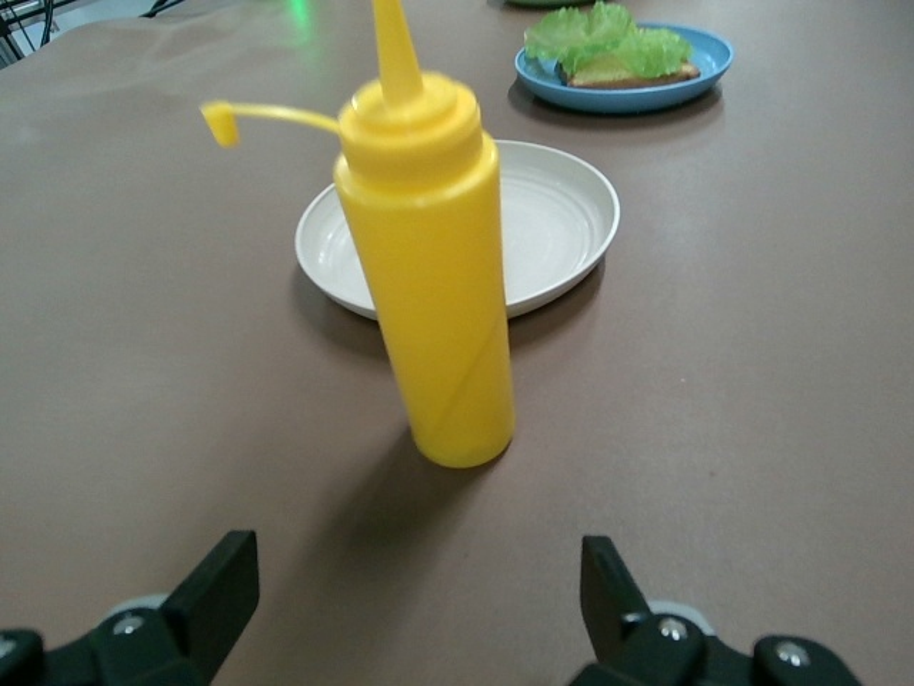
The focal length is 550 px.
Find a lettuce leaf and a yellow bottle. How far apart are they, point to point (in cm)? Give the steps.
Lettuce leaf: at (573, 36), depth ≈ 52.9 cm
Yellow bottle: at (417, 165), depth ≈ 13.3 cm
Gap across the image ≈ 28.1 cm
Depth gap = 52.9 − 13.3 = 39.6 cm
Total distance = √(gap across the image² + depth gap²) = √(28.1² + 39.6²) = 48.6 cm
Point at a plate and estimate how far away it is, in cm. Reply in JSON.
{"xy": [560, 206], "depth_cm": 36.3}
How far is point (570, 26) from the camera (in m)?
0.533
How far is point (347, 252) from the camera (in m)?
0.348
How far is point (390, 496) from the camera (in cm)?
23.0
